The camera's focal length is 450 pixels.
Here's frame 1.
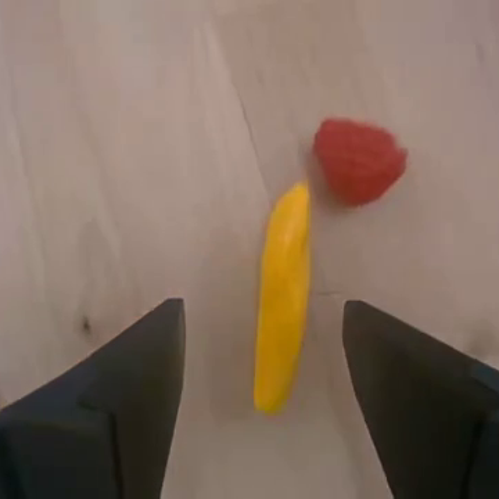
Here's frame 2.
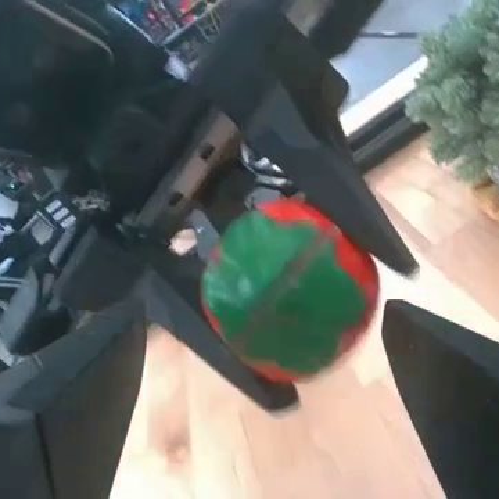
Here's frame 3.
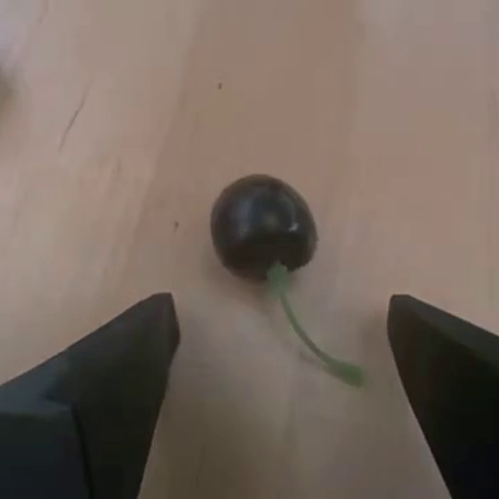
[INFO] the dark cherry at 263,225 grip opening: 0.02 m
